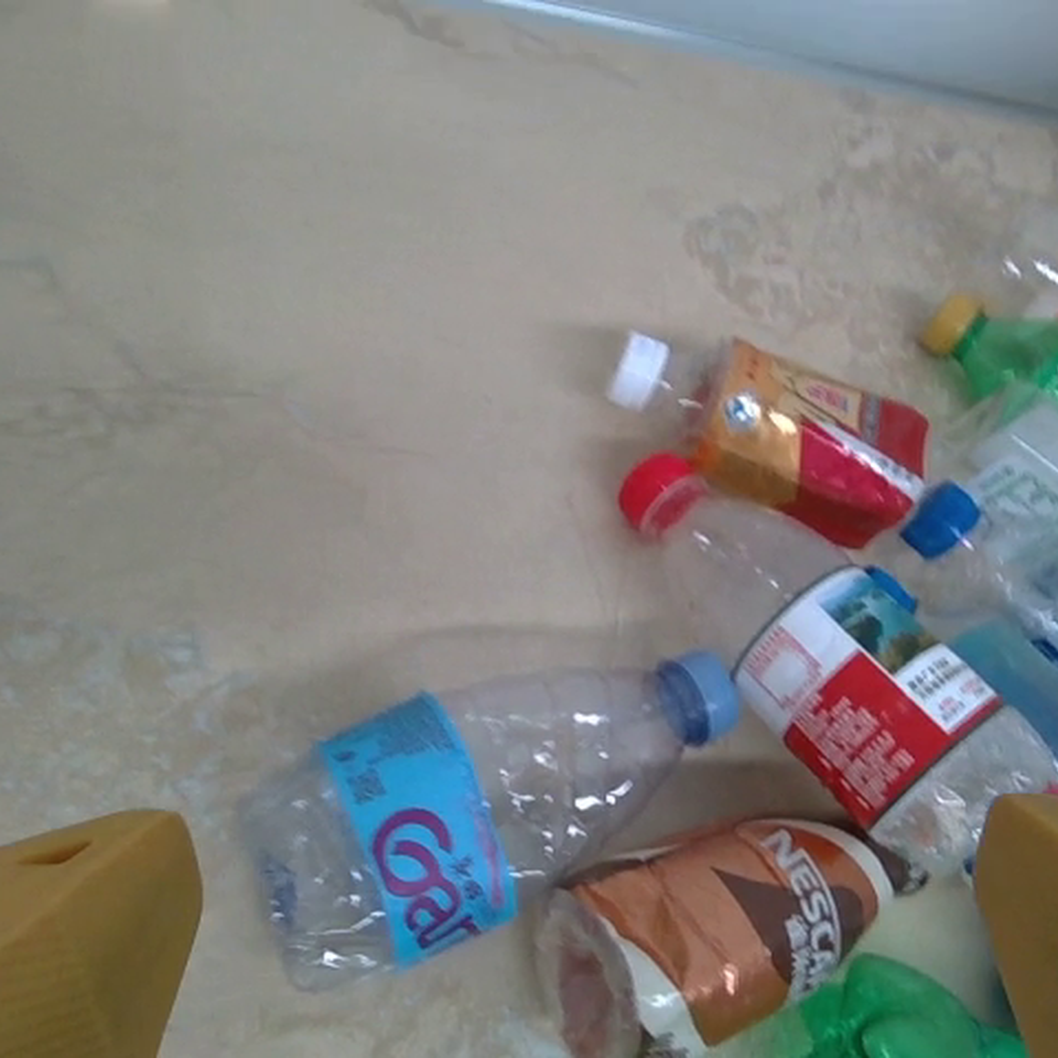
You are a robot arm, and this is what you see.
- In the camera image, which way does the gripper travel when it goes straight from the light-blue label at (x=472, y=827) over to the brown-labelled bottle at (x=724, y=929): left or right?
= right
- If the brown-labelled bottle at (x=724, y=929) were packed so it is in the same image column as the light-blue label at (x=472, y=827), would that mean pushing it right?
= no
